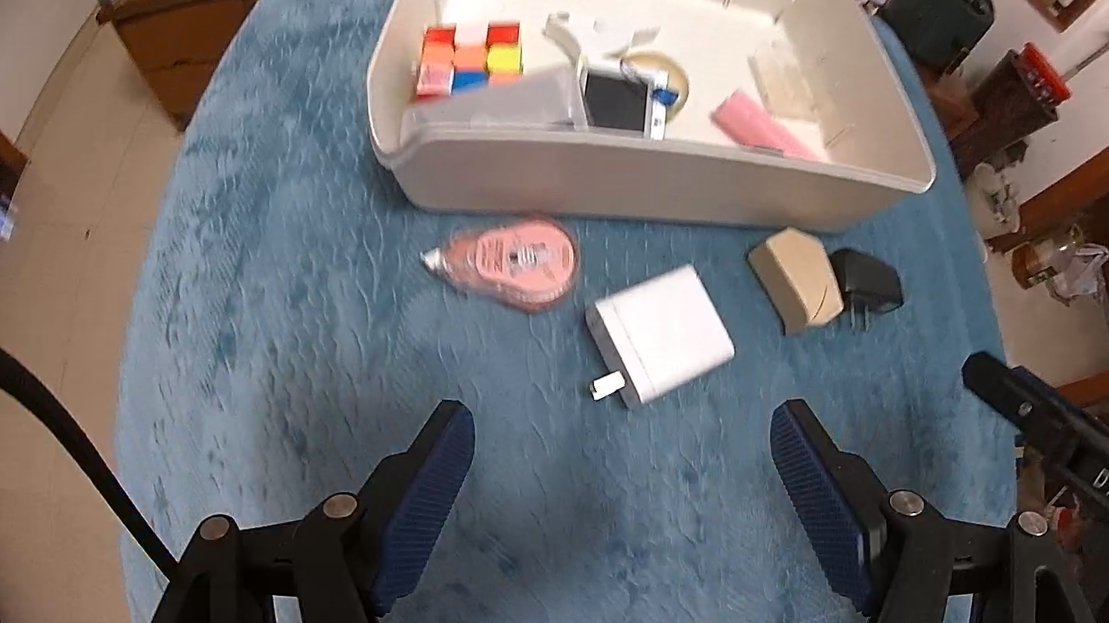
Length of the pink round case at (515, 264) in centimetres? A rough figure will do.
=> 7 cm
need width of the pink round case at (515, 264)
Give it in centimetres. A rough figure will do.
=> 4 cm
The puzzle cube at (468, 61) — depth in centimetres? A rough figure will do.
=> 22 cm
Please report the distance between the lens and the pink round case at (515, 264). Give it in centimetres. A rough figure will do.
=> 23 cm
